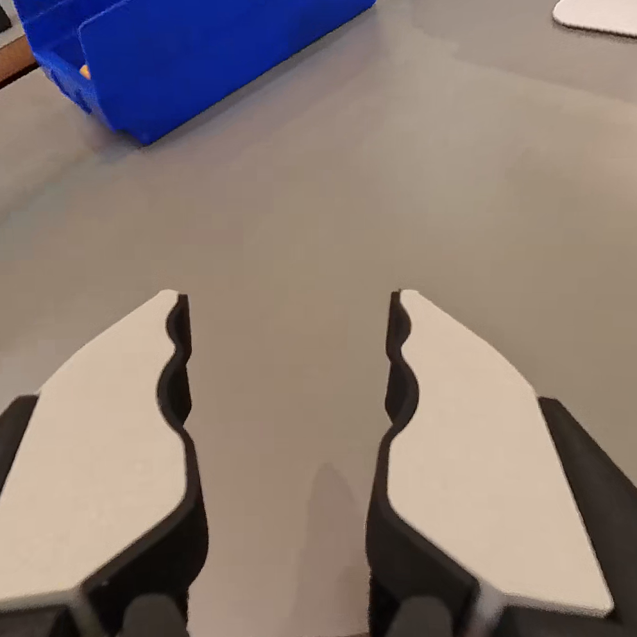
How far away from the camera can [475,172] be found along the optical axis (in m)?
0.315

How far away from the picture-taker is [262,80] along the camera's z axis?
468 mm

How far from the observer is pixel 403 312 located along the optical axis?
11.7 centimetres

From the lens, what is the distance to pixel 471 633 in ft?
0.216

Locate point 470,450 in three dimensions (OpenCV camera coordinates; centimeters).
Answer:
(2.3, 2.1, 8.2)

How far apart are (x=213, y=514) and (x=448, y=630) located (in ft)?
0.570

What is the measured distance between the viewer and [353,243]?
0.300 metres

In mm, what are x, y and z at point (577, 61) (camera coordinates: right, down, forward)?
(172, -172, 362)

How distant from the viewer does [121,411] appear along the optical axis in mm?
85

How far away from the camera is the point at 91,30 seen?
0.360 m

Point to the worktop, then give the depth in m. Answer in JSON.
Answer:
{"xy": [510, 197], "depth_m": 0.293}

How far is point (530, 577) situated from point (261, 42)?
47.7cm

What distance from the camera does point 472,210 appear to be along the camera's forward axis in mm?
295
